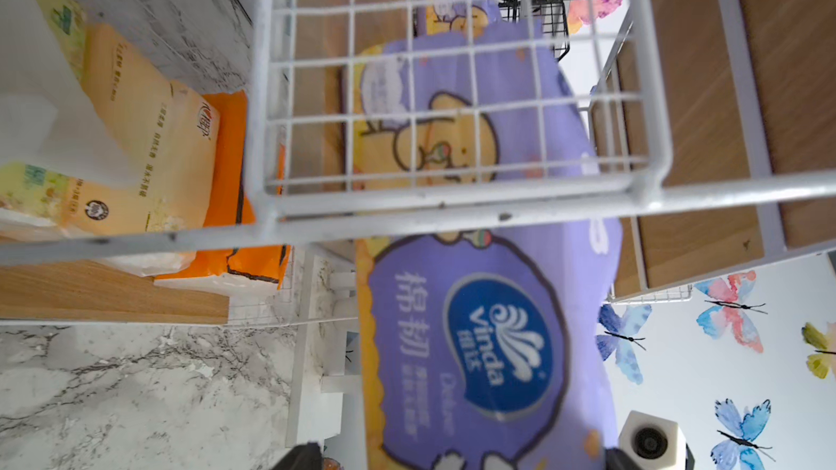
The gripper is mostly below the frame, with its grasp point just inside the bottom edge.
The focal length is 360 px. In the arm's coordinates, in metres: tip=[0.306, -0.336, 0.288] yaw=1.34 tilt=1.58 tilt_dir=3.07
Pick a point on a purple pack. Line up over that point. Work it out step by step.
Purple pack: pixel (493, 332)
Going straight down, the gripper lands: left of the picture
Error right in the picture ≈ -0.040 m, after correcting for the viewing angle (in raw pixels, the point is right of the landing spot)
Error up in the picture ≈ -0.008 m
Picture right, in the arm's axes = (cos(yaw), sin(yaw)) = (cos(1.34), sin(1.34)) = (0.229, 0.973)
Picture up, in the arm's axes = (-sin(yaw), cos(yaw)) = (-0.973, 0.229)
Move = error right * picture right + error up * picture up = -0.040 * (0.229, 0.973) + (-0.008) * (-0.973, 0.229) = (-0.001, -0.041) m
Target = tip + move = (0.306, -0.336) + (-0.001, -0.041) = (0.305, -0.377) m
Length of the move = sqrt((-0.001)^2 + (-0.041)^2) = 0.041 m
Lined up already (within 0.02 m)? 0.041 >= 0.02, so no
